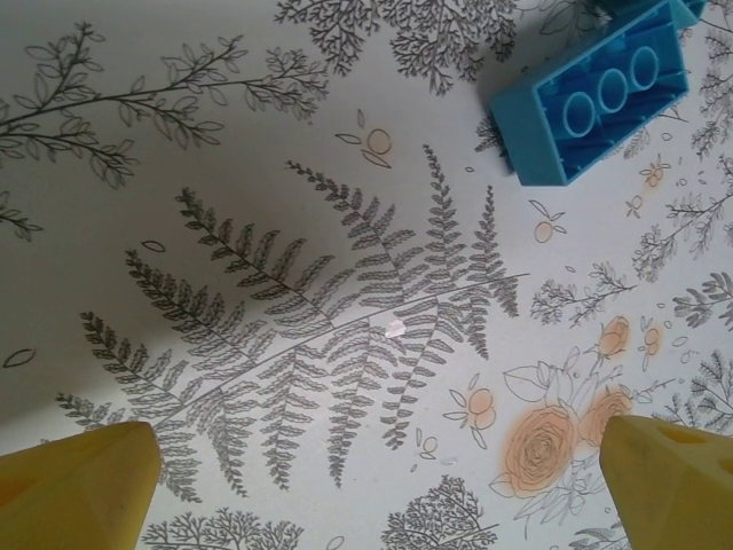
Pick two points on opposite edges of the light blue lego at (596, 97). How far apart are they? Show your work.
True span ≈ 6.6 cm
Edge pixels: (509, 152), (679, 46)
Apparent span = √((679 − 509)² + (152 − 46)²) = 200 px
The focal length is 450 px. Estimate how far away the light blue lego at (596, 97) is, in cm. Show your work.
Depth = focal length × true span / apparent span = 450 × 6.6 / 200 = 14.8 cm
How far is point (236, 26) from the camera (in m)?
0.110
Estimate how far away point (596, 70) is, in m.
0.140
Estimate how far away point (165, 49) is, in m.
0.105
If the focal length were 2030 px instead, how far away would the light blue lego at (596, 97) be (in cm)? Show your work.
Depth = focal length × true span / apparent span = 2030 × 6.6 / 200 = 67.0 cm
